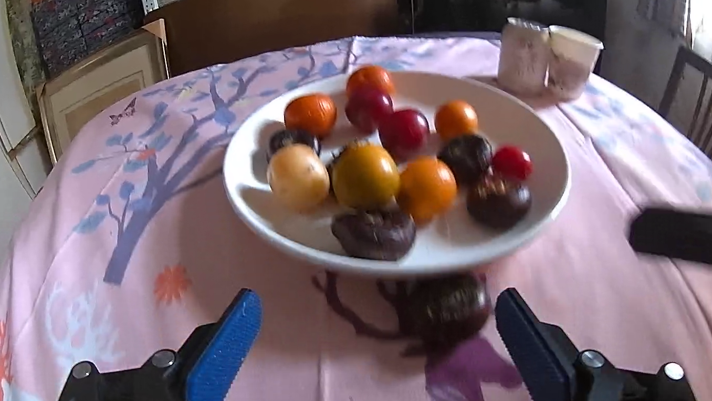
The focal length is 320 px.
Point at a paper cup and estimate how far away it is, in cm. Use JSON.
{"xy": [576, 51], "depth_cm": 30.3}
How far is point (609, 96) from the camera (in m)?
0.352
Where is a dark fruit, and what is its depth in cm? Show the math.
Position in the image: (383, 236)
Edges: (336, 237), (415, 234)
Apparent size = √((415 − 336)² + (237 − 234)²) = 79 px
Real size ≈ 4.1 cm
Depth = focal length × real size / apparent size = 320 × 4.1 / 79 = 16.6 cm
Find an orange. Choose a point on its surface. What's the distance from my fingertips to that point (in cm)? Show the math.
Where the fingertips would meet: pixel (376, 291), depth ≈ 13.1 cm
Orange: pixel (427, 182), depth ≈ 18.4 cm
Forward = object depth − fingertip depth = 18.4 − 13.1 = 5.3 cm
Right of the fingertips ≈ 2.9 cm
Down from the fingertips ≈ -4.9 cm
Straight-line distance = √(forward² + right² + down²) = √(5.3² + 2.9² + (-4.9)²) = 7.8 cm
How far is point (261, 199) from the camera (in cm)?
20.3
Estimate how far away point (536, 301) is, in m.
0.164
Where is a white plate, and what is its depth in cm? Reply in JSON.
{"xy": [453, 243], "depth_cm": 18.5}
